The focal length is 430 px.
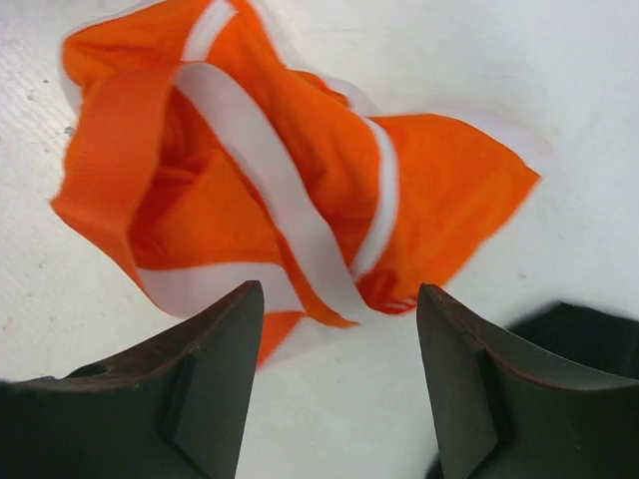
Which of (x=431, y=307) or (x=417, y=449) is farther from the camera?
(x=417, y=449)

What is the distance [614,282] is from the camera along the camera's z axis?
288 millimetres

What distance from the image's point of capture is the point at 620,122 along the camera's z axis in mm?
252

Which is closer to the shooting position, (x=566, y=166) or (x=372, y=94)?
(x=372, y=94)

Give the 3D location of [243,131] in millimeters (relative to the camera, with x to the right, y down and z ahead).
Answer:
(-32, -46, 186)

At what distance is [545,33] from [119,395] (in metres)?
0.27

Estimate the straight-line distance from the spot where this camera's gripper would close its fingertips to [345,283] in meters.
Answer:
0.06

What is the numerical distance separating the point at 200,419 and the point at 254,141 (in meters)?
0.13

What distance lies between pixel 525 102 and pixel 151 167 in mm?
205

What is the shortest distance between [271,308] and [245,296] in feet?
0.17

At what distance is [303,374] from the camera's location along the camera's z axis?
27.1 cm

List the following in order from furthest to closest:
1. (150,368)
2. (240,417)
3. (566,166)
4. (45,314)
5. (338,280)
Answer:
(566,166) → (45,314) → (338,280) → (240,417) → (150,368)

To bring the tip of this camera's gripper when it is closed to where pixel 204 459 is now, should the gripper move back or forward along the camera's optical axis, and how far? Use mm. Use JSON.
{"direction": "back", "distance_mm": 60}

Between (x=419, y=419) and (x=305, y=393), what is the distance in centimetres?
8.6

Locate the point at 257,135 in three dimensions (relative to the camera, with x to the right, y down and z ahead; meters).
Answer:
(-0.026, -0.044, 0.187)

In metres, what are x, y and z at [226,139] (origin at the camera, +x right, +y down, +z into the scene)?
(-0.039, -0.043, 0.187)

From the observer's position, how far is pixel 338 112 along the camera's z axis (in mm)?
184

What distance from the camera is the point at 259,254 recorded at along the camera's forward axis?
0.624 ft

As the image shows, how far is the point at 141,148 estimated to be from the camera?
0.476 feet

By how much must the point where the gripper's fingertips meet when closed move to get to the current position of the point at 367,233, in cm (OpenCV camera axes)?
(1.6, -2.1, 5.1)

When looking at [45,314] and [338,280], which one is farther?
[45,314]

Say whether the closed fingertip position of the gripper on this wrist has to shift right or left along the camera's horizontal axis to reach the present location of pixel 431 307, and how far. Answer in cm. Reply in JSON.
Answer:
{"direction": "right", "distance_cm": 2.6}

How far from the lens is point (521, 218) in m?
0.26

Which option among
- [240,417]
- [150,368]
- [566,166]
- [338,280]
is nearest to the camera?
[150,368]

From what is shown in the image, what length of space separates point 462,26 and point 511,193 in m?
0.09

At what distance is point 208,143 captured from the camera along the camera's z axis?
0.601 ft

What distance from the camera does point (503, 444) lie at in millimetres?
68
